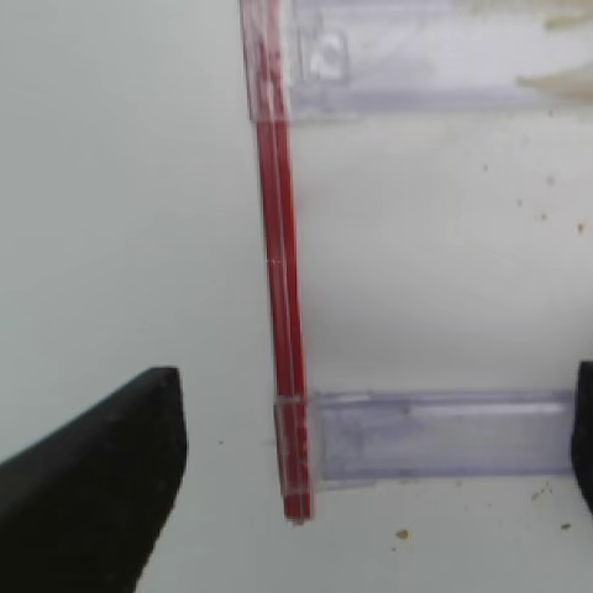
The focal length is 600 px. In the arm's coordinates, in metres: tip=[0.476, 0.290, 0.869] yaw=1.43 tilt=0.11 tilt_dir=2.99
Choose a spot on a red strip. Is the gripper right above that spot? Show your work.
Red strip: pixel (260, 30)
Spot straight below the gripper: (375, 271)
Error right in the image ≈ -0.037 m
Error up in the image ≈ 0.082 m
Image right, in the arm's axes = (cos(yaw), sin(yaw)) = (cos(1.43), sin(1.43)) = (0.140, 0.990)
Image up, in the arm's axes = (-sin(yaw), cos(yaw)) = (-0.990, 0.140)
Move = error right × image right + error up × image up = -0.037 × (0.140, 0.990) + 0.082 × (-0.990, 0.140) = (-0.086, -0.025) m
New position = tip + move = (0.476, 0.290) + (-0.086, -0.025) = (0.390, 0.265) m
Distance to move = √((-0.086)² + (-0.025)²) = 0.090 m
Lined up (within 0.02 m)? 0.090 ≥ 0.02, so no
